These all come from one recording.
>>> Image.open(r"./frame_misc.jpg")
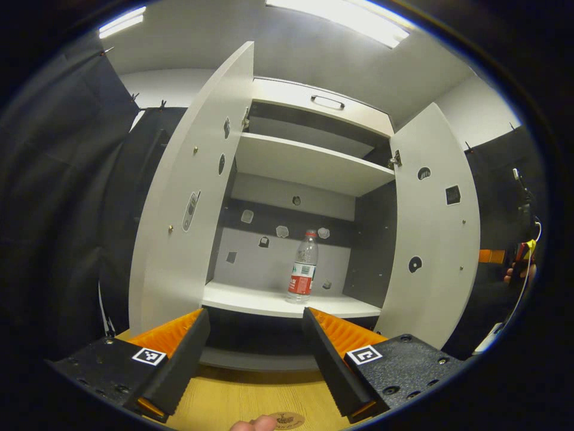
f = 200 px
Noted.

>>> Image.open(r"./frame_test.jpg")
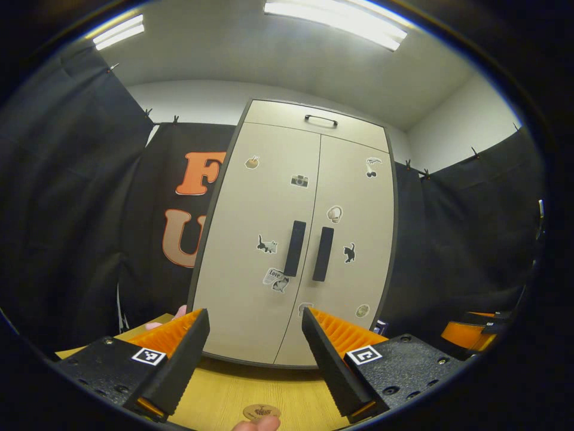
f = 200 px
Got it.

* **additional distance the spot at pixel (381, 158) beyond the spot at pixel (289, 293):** 4.9 inches.
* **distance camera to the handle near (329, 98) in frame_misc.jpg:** 20.0 inches.
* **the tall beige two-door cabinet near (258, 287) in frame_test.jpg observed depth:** 17.2 inches.
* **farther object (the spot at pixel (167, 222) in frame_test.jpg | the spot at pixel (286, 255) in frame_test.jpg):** The spot at pixel (167, 222) in frame_test.jpg.
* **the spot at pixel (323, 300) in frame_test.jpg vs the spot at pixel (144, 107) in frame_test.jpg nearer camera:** The spot at pixel (323, 300) in frame_test.jpg.
